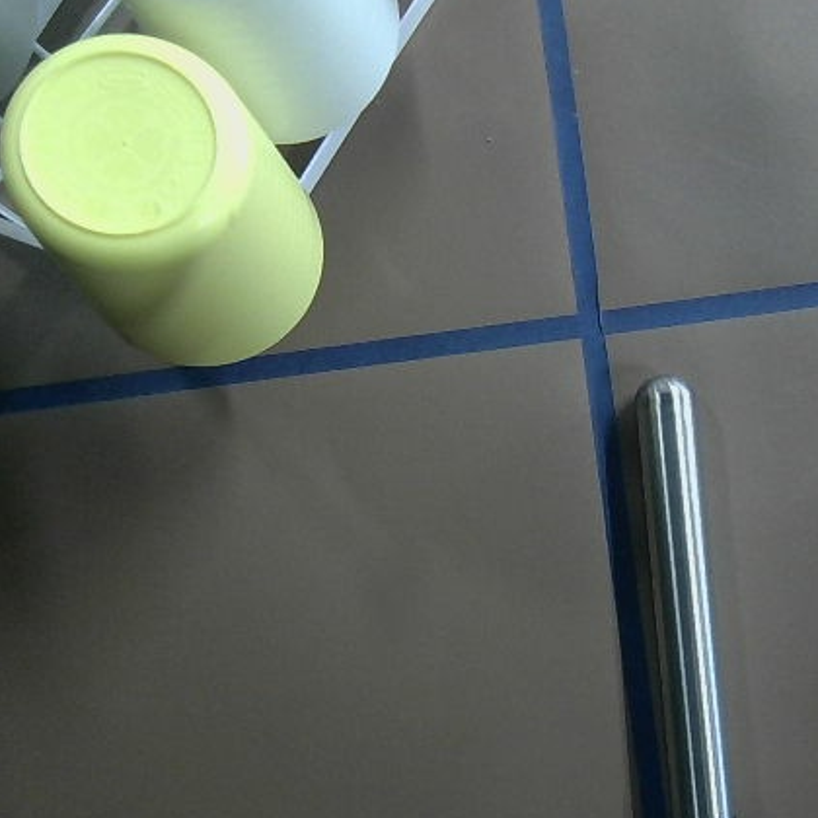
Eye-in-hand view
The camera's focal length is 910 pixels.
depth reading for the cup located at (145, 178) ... 8 in
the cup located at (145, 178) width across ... 2 in
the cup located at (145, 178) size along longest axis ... 4 in
